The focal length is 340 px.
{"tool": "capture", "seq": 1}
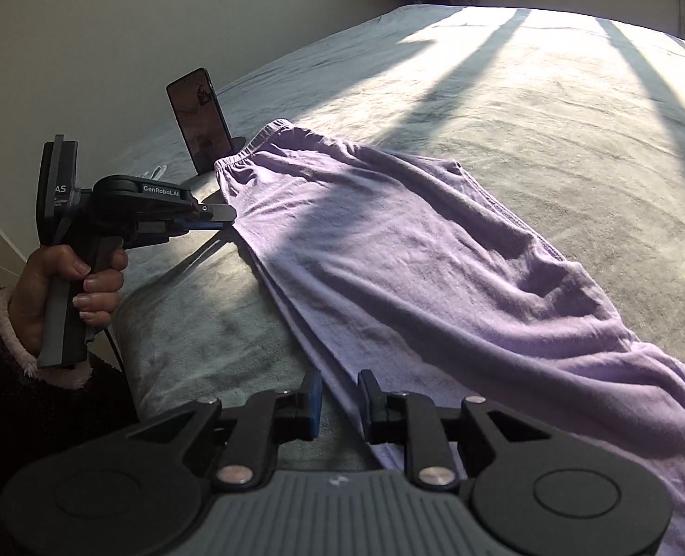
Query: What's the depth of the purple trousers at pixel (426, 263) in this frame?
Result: 21 cm
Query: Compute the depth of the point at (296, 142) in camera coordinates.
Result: 40 cm
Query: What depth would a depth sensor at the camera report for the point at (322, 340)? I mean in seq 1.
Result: 20 cm
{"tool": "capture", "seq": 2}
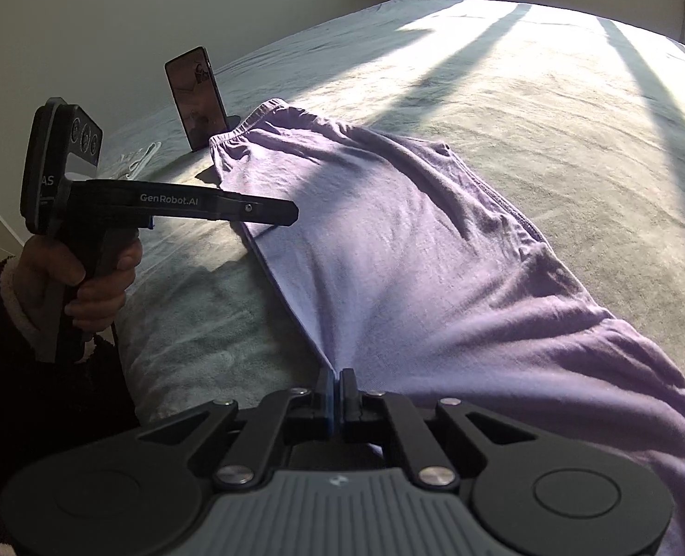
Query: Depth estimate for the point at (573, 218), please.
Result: 20 cm
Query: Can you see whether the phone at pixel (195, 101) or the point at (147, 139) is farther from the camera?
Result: The point at (147, 139)
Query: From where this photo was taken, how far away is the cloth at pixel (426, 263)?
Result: 21 cm
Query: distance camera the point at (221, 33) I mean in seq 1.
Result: 134 cm
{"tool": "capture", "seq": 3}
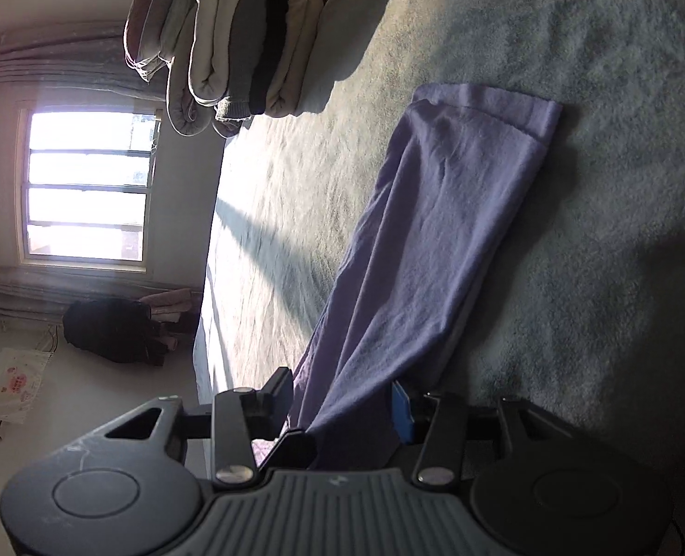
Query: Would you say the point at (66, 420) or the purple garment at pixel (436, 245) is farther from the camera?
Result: The point at (66, 420)
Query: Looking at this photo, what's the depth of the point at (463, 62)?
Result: 13 cm
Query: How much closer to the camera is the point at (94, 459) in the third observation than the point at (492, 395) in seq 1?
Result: 10 cm
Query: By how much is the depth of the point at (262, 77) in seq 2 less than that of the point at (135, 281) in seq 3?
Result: 187 cm
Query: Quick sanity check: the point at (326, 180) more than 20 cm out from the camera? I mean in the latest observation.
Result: Yep
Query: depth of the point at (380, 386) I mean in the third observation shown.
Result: 12 cm
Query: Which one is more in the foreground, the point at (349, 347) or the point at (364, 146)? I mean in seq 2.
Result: The point at (349, 347)
